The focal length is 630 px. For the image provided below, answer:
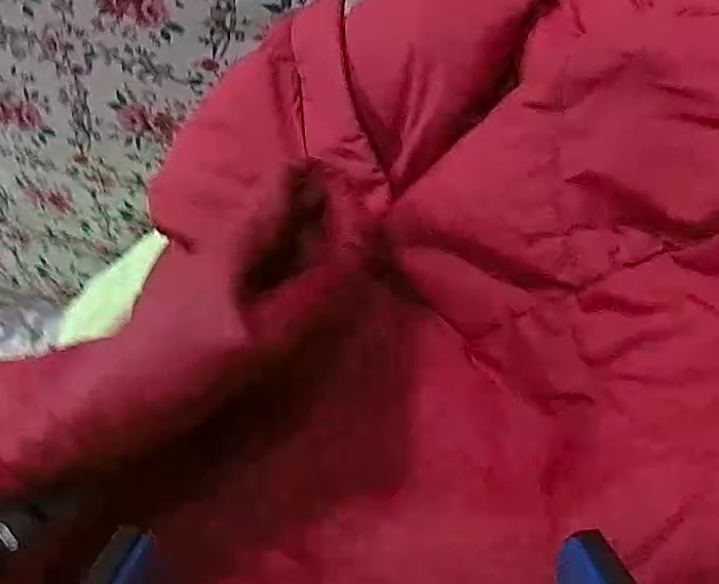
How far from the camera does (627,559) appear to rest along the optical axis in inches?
5.26

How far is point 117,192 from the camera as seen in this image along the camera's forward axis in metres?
0.509

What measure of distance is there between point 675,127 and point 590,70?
0.046 meters

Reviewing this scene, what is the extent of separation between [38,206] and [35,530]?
16.73 inches

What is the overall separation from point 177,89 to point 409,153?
0.233 metres

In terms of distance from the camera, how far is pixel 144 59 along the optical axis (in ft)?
1.339

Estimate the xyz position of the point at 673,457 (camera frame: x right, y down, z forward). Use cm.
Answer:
(7.7, 3.8, 13.7)

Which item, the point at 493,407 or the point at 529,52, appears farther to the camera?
the point at 529,52

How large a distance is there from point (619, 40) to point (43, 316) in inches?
25.65

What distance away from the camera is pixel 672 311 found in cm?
15.3

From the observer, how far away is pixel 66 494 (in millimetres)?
192

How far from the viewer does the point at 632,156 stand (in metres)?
0.178

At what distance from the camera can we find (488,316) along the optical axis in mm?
208

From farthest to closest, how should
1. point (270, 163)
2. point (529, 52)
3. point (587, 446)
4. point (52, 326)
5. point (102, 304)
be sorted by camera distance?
point (52, 326), point (102, 304), point (270, 163), point (529, 52), point (587, 446)

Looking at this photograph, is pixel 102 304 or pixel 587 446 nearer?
pixel 587 446

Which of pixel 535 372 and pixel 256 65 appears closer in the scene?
pixel 535 372

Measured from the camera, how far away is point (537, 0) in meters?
0.247

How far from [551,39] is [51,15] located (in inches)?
13.17

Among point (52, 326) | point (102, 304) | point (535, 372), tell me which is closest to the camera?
point (535, 372)

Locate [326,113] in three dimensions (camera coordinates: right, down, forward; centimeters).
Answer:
(-1.5, -8.5, 29.2)

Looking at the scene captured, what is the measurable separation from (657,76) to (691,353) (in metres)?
0.089

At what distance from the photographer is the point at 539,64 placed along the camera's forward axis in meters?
0.239

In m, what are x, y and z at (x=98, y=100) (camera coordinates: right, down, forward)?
(-0.194, -0.149, 0.434)
